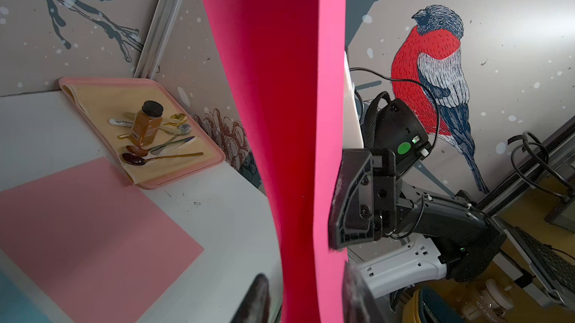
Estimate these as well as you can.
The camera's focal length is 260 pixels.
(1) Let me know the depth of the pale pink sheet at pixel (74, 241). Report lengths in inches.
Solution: 16.6 inches
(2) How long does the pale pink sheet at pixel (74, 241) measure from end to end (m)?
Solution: 0.295 meters
